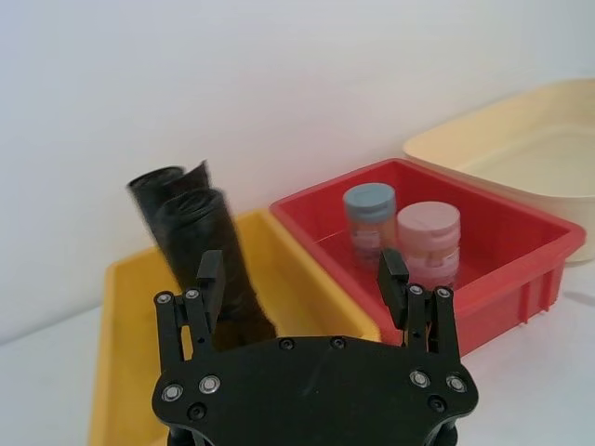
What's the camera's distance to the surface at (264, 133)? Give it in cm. 41.4 cm
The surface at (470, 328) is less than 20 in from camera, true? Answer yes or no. yes
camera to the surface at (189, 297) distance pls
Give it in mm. 148 mm
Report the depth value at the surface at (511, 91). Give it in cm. 53.7 cm
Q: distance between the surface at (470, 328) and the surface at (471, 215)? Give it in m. 0.115 m
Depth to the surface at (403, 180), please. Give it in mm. 405 mm
